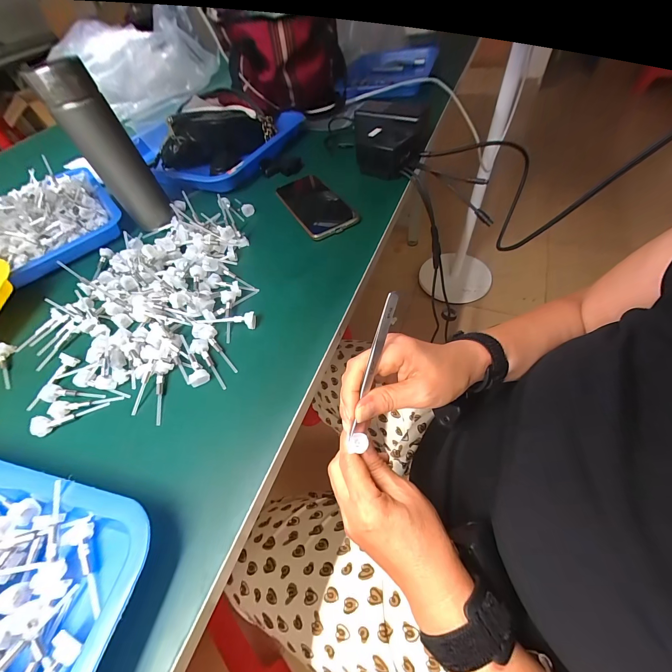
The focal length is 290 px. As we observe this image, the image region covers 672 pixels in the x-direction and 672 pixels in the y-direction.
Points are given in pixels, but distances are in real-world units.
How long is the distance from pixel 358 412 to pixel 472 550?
0.150m

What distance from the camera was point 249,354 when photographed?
319 mm

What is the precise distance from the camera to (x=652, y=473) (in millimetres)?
179

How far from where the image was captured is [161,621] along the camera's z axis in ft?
0.648

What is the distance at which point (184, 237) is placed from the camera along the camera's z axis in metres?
0.415

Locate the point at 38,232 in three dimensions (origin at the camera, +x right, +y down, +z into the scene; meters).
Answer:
(-0.473, -0.165, 0.466)

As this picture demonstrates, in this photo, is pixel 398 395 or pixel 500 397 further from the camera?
pixel 500 397

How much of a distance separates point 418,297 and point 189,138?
103.5cm

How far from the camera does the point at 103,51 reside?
74.8 centimetres

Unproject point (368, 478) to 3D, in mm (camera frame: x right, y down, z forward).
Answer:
(26, 115, 237)

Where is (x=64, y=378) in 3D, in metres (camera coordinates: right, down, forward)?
(-0.296, 0.046, 0.321)

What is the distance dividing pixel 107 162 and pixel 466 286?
1150mm

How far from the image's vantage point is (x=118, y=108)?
760 millimetres

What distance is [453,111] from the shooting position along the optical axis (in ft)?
2.049

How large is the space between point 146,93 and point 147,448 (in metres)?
1.005

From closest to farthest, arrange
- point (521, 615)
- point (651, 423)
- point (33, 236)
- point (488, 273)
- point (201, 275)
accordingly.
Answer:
point (651, 423) → point (521, 615) → point (201, 275) → point (33, 236) → point (488, 273)

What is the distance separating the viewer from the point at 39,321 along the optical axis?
449 millimetres

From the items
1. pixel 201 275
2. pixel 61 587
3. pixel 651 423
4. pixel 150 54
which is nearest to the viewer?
pixel 651 423

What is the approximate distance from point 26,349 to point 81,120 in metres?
0.295

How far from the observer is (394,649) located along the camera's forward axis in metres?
0.320

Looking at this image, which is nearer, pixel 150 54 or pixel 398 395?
pixel 398 395

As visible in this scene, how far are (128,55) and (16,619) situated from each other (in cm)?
113.1

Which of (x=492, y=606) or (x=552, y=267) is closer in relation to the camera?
(x=492, y=606)
